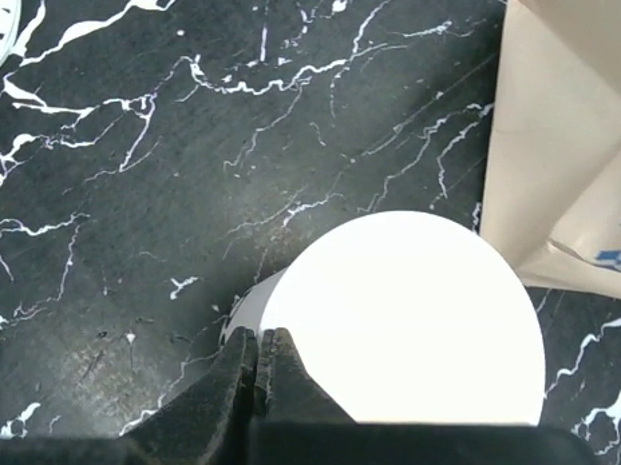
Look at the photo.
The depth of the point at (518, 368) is 7 in.
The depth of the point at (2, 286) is 10 in.
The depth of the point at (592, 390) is 12 in.
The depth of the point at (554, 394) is 12 in.
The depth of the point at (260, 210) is 11 in.
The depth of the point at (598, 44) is 10 in.
